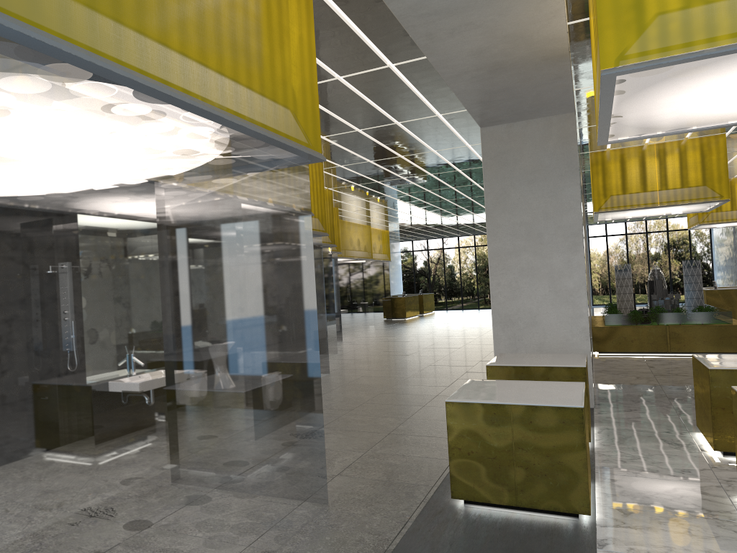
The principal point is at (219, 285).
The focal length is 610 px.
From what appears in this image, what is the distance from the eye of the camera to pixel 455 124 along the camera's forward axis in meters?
13.7

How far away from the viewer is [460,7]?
261 inches

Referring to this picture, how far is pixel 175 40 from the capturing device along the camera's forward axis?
14.9ft

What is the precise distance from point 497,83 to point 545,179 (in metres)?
3.04

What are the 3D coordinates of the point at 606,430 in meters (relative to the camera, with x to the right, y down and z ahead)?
(5.93, 2.22, 9.42)

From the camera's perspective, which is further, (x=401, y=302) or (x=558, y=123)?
(x=401, y=302)

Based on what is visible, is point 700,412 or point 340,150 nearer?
point 700,412

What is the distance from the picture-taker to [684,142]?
1663 cm

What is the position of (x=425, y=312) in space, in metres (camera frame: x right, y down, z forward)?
(15.32, 1.95, 45.61)

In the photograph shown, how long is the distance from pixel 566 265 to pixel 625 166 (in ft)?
27.7

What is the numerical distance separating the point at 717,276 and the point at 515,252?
3873cm

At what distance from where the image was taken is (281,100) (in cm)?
608

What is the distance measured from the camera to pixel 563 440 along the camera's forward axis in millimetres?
6024

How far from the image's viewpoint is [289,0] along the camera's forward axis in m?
6.41

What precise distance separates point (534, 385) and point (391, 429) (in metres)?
3.40

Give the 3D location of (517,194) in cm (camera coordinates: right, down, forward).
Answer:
(567, -173, 1165)

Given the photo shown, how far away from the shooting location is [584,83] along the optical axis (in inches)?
443

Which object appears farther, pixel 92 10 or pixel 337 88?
pixel 337 88

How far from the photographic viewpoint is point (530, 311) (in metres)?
11.6

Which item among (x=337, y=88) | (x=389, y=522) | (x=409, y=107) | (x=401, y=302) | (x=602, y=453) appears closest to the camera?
(x=389, y=522)

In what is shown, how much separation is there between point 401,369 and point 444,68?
10428 millimetres

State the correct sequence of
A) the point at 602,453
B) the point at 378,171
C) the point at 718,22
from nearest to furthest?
the point at 718,22 < the point at 602,453 < the point at 378,171

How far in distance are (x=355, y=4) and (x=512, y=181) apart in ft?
19.2
